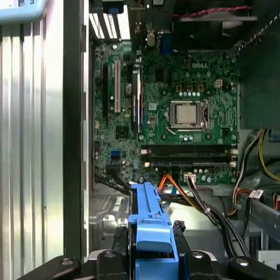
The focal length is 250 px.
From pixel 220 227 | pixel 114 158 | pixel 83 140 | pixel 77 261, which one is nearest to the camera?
pixel 77 261

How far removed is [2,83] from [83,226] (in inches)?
12.59

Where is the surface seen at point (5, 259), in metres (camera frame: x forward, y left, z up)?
(0.441, 0.245, -0.218)

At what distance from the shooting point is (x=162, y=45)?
408 mm

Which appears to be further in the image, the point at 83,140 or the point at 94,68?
the point at 94,68

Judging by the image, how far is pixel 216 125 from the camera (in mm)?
423

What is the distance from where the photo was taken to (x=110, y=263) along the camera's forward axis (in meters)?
0.100

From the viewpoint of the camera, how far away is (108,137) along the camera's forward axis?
1.382 ft

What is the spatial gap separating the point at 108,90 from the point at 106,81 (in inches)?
0.60

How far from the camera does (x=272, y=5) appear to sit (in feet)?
0.954

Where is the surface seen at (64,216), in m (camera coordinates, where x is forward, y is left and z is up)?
(0.267, 0.082, -0.083)

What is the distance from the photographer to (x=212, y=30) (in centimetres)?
31.1

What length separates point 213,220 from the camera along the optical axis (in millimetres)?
364

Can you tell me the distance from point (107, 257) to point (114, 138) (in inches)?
12.67

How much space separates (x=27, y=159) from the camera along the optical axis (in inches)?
17.30

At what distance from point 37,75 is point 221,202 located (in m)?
0.397

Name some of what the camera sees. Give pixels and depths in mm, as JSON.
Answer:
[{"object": "blue rail", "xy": [149, 219], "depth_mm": 143}, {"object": "motherboard", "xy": [184, 107], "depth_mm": 417}]

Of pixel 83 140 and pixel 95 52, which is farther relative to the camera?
pixel 95 52
